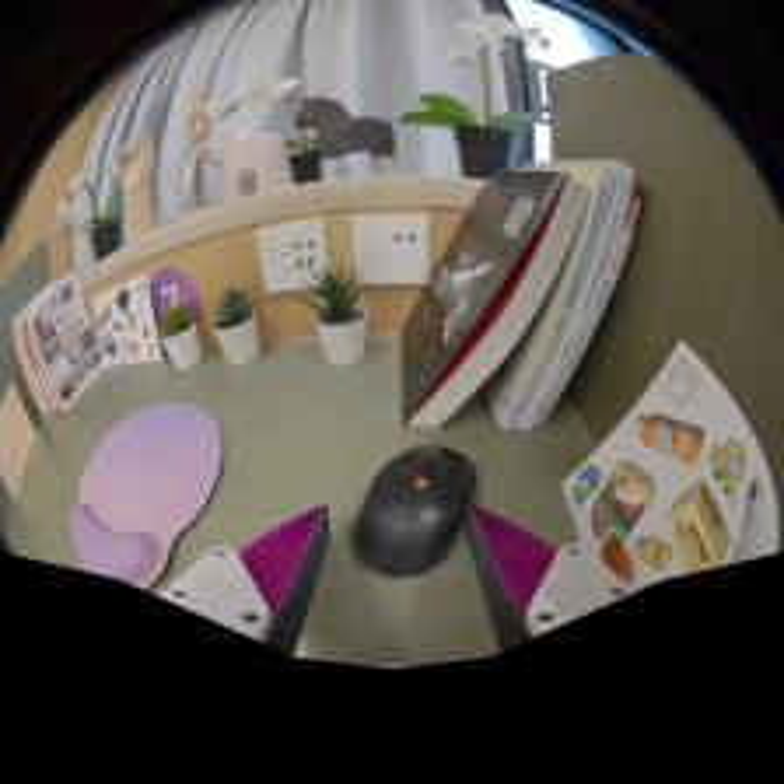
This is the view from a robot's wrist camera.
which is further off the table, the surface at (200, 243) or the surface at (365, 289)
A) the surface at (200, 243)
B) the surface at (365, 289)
A
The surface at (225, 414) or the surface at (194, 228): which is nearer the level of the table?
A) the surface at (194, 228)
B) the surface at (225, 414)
B
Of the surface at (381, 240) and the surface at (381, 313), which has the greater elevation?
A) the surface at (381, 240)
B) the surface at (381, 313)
A
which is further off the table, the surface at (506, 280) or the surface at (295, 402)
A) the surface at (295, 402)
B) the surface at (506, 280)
B
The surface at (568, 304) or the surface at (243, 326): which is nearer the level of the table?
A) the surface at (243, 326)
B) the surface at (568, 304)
A
